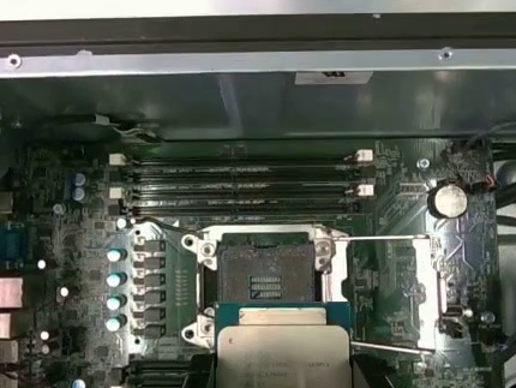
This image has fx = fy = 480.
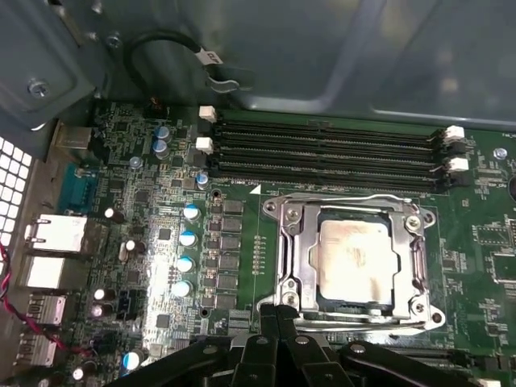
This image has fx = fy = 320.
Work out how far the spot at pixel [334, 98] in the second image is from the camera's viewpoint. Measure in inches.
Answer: 7.5 inches
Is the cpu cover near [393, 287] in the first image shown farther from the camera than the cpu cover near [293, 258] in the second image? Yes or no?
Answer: yes
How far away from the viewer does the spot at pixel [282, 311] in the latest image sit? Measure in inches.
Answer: 5.7 inches
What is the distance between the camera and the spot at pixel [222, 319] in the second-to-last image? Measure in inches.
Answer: 6.2 inches
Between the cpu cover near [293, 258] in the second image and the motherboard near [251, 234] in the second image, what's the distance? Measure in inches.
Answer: 1.1 inches
